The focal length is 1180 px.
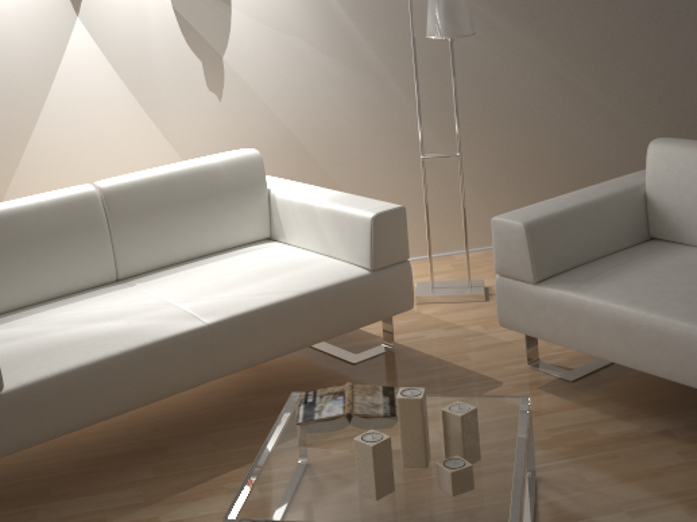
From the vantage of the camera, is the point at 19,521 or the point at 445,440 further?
the point at 19,521

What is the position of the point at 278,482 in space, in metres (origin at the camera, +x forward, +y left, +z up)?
(3.18, 0.18, -0.54)

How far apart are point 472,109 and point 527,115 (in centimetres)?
28

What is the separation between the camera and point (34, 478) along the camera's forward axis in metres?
3.87

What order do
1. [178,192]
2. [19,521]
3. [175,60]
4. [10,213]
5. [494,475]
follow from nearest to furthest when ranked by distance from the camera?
[494,475] → [19,521] → [10,213] → [178,192] → [175,60]

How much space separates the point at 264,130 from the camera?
5.37m

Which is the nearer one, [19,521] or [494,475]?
[494,475]

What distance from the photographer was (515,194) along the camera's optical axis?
5760mm

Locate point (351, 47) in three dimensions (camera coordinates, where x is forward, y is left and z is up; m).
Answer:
(5.37, -0.02, 0.96)

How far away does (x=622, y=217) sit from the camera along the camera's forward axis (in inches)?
171

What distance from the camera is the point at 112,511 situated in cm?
364

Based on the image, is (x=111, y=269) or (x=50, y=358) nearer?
(x=50, y=358)

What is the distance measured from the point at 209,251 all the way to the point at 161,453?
2.96 feet

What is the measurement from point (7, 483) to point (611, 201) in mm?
2222

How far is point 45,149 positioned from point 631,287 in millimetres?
2599

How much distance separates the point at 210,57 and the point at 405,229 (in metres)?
1.39

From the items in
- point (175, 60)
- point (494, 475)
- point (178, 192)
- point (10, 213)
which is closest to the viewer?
point (494, 475)

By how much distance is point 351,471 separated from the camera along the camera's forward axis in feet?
10.5

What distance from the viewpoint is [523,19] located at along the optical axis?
5540 mm

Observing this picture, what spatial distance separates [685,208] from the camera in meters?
4.28

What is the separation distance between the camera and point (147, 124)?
5232mm

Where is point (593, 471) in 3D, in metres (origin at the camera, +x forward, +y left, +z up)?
(3.68, -0.70, -0.58)

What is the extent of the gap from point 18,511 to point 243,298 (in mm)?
958
